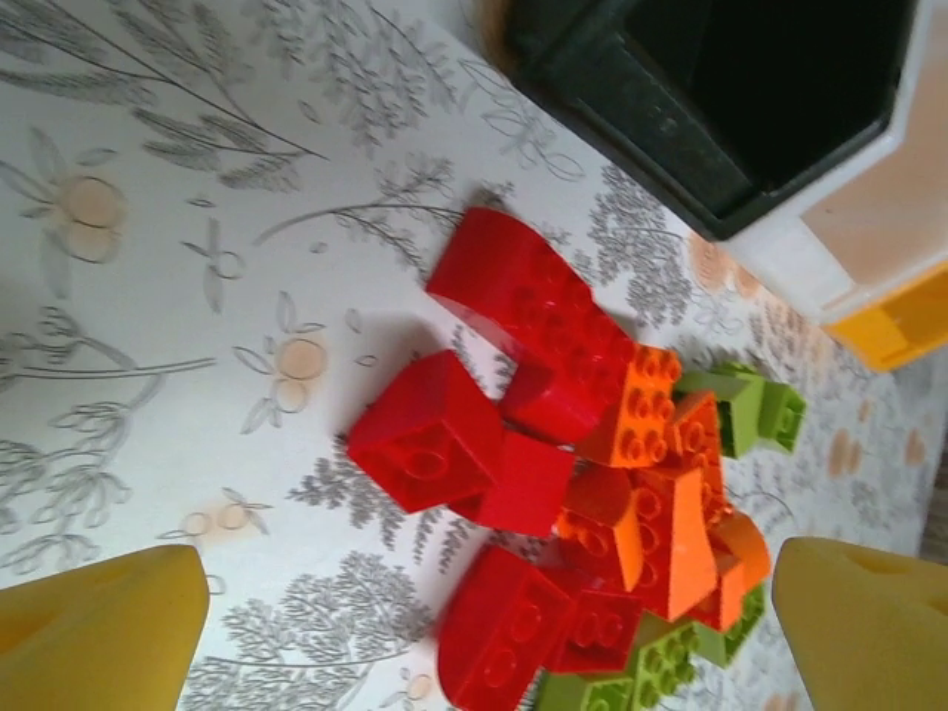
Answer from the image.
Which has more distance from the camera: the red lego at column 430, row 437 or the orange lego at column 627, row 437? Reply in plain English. Of the orange lego at column 627, row 437 and the red lego at column 430, row 437, the camera is farther from the orange lego.
